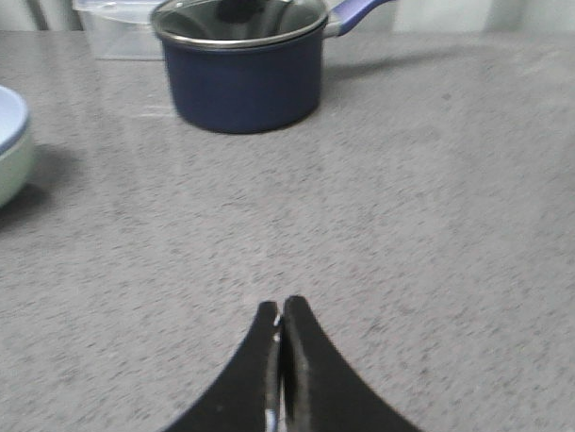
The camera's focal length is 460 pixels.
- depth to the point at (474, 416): 23.5 cm
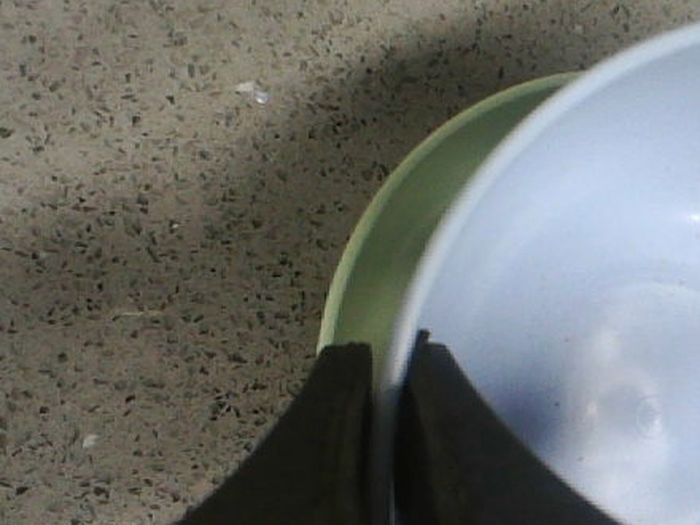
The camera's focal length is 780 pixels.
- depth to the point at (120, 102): 20.2 cm
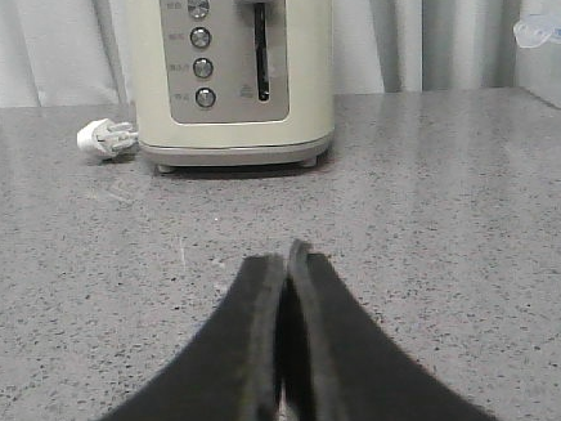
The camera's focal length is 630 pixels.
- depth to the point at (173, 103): 43.3 cm
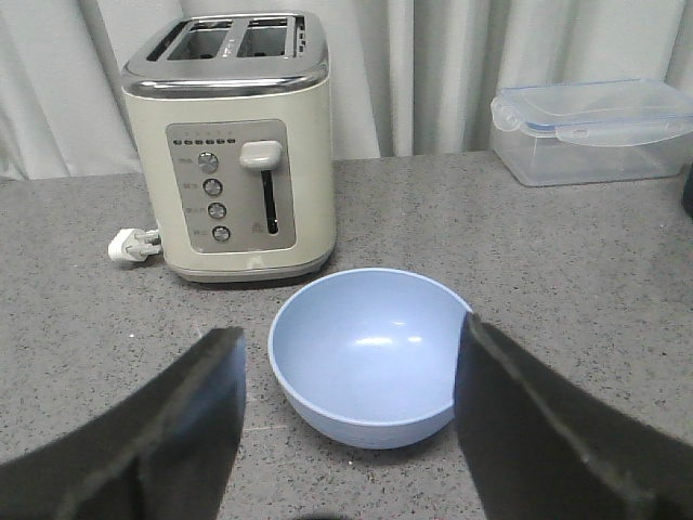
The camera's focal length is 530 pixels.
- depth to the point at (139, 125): 37.4 cm
